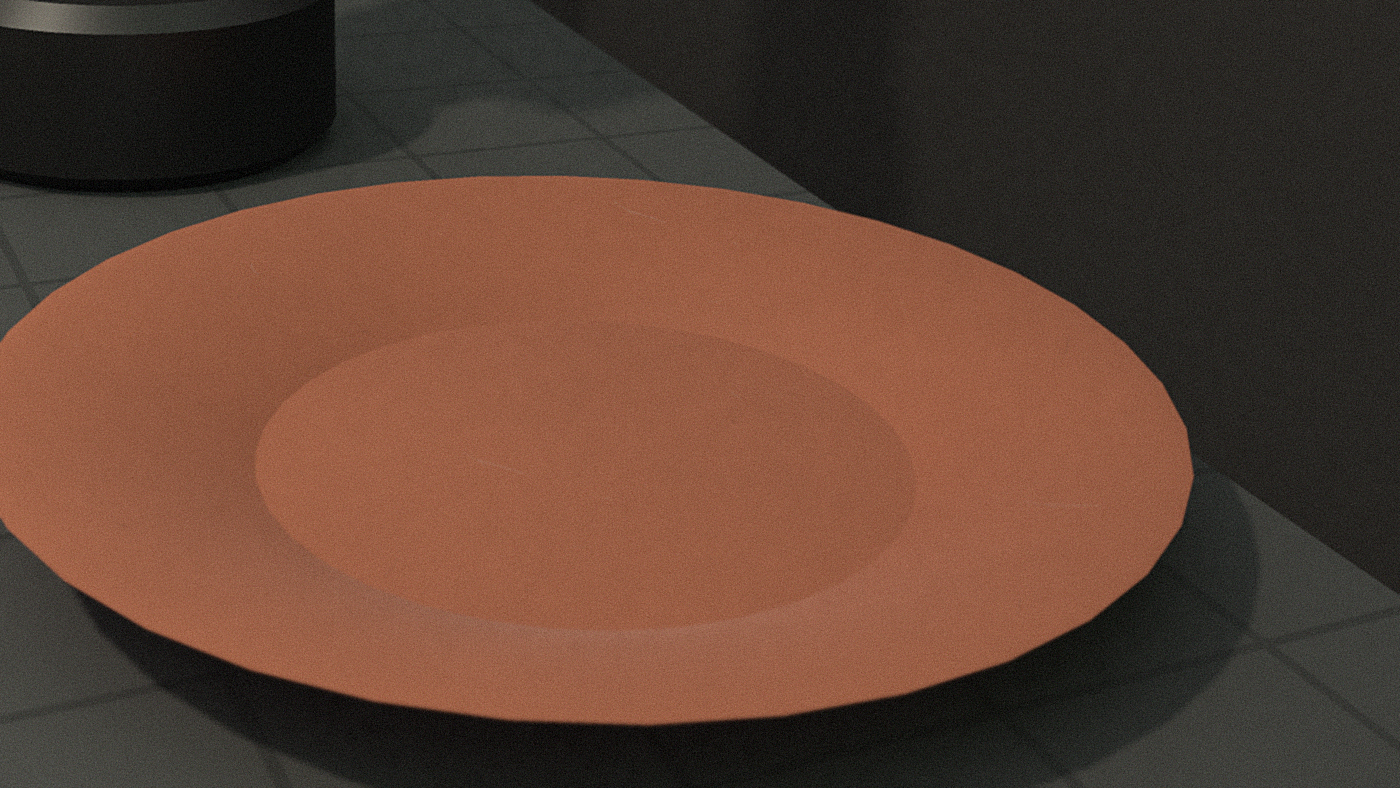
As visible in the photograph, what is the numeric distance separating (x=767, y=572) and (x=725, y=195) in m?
0.107

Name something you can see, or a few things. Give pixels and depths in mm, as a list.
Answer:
- plate (584,449): 290 mm

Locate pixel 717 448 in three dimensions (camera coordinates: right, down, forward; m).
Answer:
(0.002, 0.008, 0.293)

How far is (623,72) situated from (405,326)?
0.524ft

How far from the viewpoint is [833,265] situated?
0.336 meters

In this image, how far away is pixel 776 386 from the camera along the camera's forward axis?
312 mm

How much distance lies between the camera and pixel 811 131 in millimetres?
577

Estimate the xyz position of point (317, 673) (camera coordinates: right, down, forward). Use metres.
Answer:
(-0.040, 0.029, 0.216)

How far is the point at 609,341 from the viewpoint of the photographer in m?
0.323

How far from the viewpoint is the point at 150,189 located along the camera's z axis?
1.243 feet

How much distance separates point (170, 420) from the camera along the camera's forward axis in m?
0.278

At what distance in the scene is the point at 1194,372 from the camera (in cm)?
44.5

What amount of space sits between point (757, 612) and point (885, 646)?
1.04 inches

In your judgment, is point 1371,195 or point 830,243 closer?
point 830,243

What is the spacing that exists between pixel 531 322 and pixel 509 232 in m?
0.021

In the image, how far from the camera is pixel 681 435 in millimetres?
296

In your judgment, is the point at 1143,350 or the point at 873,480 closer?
the point at 873,480

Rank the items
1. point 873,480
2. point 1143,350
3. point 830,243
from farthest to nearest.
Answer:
1. point 1143,350
2. point 830,243
3. point 873,480
